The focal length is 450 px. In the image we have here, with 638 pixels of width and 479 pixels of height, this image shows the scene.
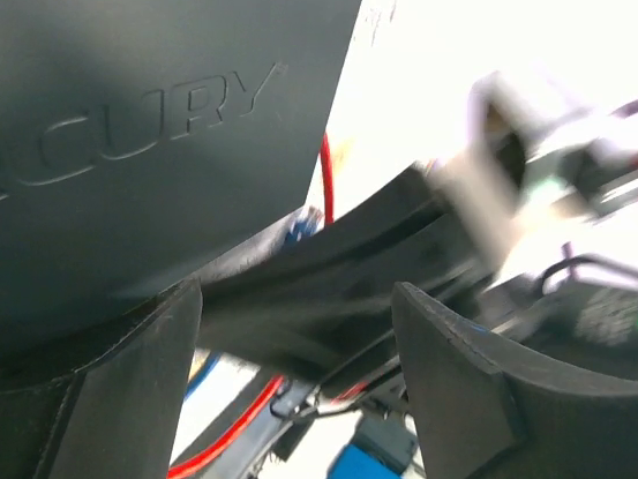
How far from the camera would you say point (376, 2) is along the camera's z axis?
0.217m

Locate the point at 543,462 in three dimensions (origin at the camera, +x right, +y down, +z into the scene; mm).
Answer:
(30, 30, 61)

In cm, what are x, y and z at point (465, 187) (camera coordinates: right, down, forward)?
(5.9, -2.1, 18.6)

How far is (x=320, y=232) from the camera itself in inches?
7.71

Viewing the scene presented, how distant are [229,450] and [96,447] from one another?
0.489 m

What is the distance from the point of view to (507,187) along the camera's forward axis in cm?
17.4

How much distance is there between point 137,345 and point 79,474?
2.8cm

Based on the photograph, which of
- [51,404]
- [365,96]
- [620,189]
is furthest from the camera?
[365,96]

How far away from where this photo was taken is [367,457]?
2719 mm

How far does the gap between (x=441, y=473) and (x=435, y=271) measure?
77 millimetres

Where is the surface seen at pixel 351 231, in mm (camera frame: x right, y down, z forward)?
(13, -3, 190)

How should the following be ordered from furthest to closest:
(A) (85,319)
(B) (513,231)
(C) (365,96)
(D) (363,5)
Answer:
(C) (365,96), (D) (363,5), (B) (513,231), (A) (85,319)

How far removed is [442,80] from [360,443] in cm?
278.4

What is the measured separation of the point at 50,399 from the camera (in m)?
0.060

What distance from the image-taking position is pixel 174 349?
4.74 inches

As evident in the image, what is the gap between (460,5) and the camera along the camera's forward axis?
34.0 cm

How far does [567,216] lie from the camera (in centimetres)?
16.2

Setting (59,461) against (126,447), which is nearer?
(59,461)

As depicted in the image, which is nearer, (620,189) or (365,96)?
(620,189)

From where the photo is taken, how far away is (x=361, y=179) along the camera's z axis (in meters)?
0.368

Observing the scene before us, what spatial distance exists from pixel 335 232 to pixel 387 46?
12.9 centimetres

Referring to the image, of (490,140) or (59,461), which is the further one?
(490,140)

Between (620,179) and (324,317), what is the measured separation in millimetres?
115
